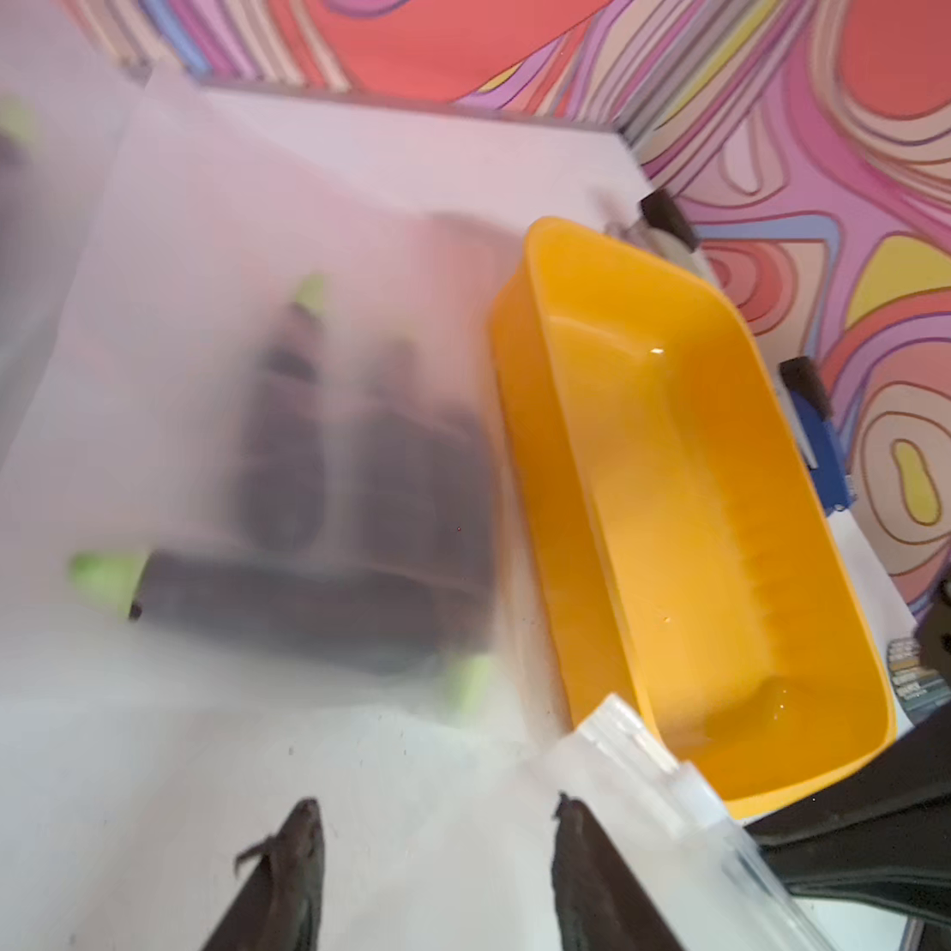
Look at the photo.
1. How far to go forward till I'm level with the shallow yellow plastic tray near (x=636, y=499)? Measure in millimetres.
329
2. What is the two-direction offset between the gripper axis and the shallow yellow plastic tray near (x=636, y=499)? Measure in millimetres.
right 153, down 106
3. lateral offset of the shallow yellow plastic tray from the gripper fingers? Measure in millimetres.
right 153
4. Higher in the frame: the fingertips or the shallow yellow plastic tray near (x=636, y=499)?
the shallow yellow plastic tray near (x=636, y=499)
